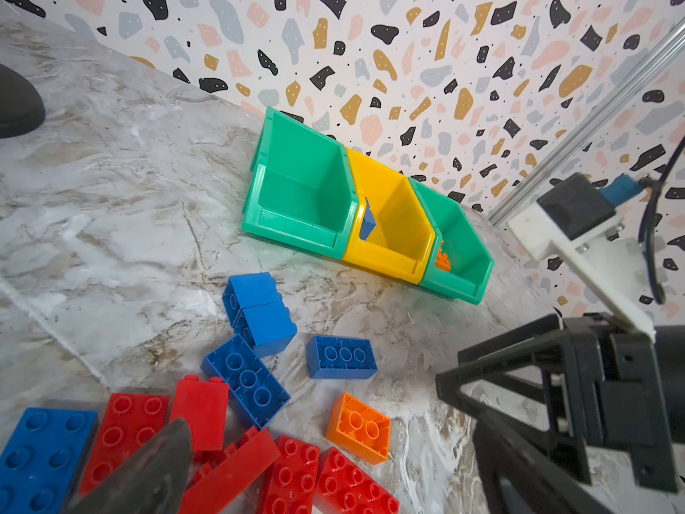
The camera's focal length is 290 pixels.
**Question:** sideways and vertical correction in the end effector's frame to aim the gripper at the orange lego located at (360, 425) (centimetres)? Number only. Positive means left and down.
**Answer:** (-2.3, 12.0)

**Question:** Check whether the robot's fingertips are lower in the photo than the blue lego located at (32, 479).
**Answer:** no

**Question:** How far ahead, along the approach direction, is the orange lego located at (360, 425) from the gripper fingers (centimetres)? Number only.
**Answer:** 8.9

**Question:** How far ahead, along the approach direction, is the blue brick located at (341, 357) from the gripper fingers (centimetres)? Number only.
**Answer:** 13.6

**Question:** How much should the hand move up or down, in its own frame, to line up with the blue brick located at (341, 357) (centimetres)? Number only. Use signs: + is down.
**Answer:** 9.8

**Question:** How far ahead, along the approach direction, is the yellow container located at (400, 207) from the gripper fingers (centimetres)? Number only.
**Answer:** 38.8

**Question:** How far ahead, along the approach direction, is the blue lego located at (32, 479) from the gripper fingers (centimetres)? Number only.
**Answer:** 1.7

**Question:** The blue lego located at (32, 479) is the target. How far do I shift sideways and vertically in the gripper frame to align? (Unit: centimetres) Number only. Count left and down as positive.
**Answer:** (14.3, 5.7)

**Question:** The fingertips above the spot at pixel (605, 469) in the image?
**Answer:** yes

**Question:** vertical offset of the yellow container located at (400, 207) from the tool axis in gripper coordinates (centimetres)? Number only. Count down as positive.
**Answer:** 4.0

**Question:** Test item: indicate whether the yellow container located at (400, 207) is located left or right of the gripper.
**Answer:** right

